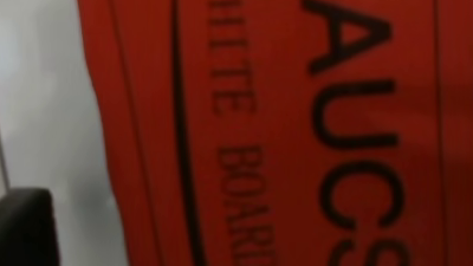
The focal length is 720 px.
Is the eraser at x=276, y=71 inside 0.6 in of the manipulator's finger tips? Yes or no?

no

